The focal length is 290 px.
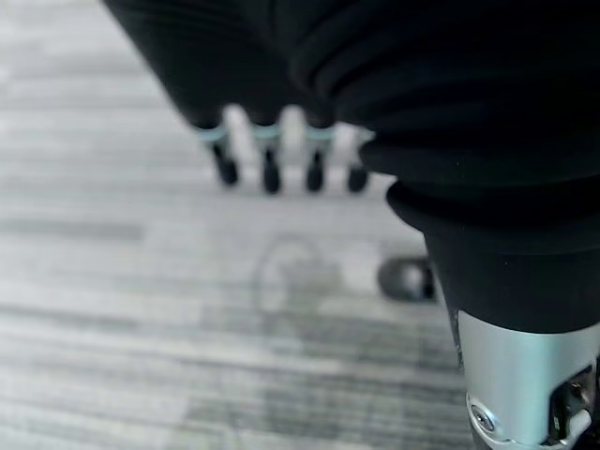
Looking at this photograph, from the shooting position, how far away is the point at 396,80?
0.065 m

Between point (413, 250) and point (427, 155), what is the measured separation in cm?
34.2

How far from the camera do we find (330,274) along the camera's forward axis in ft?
1.276

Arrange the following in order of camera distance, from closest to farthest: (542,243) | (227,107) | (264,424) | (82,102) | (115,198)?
1. (542,243)
2. (227,107)
3. (264,424)
4. (115,198)
5. (82,102)

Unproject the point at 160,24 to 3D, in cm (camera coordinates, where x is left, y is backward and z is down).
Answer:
(4.2, -8.4, -6.2)

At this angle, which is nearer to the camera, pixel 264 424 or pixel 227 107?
pixel 227 107

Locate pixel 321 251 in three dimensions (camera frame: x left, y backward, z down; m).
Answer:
(-0.020, -0.400, 0.013)

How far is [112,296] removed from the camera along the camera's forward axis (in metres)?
0.402

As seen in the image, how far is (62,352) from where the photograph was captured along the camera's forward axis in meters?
0.382

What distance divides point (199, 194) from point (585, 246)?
1.462 feet

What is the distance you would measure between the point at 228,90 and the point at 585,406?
0.566ft

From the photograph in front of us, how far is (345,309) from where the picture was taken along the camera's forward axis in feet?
1.223

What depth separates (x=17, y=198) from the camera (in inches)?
18.52

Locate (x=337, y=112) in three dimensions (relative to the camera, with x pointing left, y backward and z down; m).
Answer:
(-0.009, -0.086, -0.038)

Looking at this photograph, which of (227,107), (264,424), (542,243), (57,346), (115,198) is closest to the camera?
(542,243)

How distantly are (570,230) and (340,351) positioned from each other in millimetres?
319

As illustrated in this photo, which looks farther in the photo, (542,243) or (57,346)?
(57,346)

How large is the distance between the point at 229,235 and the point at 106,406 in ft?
0.833

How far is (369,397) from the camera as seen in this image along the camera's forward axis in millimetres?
339

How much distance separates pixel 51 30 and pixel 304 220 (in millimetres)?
706

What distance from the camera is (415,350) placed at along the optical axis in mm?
352

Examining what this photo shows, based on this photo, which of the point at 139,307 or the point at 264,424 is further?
the point at 139,307

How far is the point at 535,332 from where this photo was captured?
0.091 m
